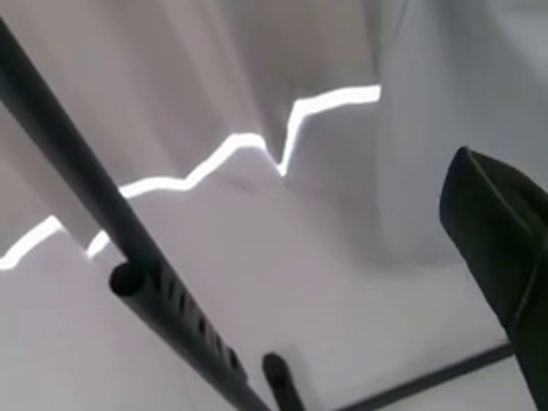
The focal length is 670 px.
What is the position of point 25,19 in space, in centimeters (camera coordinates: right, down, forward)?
(-36.5, -27.7, 92.3)

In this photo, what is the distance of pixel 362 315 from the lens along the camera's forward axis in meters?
1.159

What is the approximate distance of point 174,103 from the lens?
47.17 inches

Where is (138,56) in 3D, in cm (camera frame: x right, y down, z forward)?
(-22.6, -24.8, 107.4)

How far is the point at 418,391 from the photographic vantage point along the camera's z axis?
107.9 cm

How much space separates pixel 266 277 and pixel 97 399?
14.88 inches

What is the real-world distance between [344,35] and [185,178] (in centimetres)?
42.1

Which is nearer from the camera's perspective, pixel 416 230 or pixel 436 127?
pixel 436 127

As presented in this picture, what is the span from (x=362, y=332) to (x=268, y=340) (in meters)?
0.155

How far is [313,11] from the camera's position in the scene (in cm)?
115.0

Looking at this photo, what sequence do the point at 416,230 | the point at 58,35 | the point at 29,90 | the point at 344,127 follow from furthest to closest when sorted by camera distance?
the point at 344,127 > the point at 58,35 > the point at 416,230 > the point at 29,90

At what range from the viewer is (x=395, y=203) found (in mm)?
772

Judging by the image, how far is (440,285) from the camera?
1.163 m

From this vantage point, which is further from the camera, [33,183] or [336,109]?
[336,109]

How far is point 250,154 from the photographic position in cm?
137.3

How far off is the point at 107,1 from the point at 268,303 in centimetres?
58.7

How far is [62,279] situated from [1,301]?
143mm

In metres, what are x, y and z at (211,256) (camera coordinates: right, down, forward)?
(-0.122, 0.098, 1.270)

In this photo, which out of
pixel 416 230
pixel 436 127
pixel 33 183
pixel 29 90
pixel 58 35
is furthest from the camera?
pixel 33 183

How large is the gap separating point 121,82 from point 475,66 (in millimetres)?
696

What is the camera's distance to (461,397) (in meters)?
1.067

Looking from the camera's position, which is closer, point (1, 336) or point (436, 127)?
point (436, 127)

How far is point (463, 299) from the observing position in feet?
3.750
